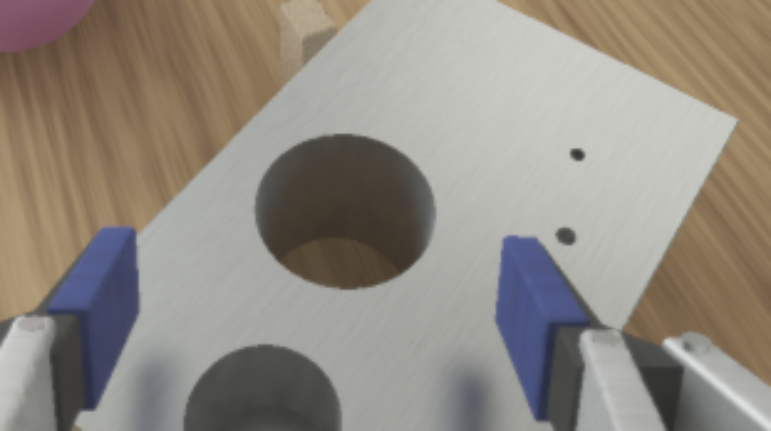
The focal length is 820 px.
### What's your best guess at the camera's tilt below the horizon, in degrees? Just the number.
59

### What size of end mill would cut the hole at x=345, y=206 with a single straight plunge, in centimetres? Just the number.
5.1

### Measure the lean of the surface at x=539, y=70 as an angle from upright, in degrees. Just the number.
90

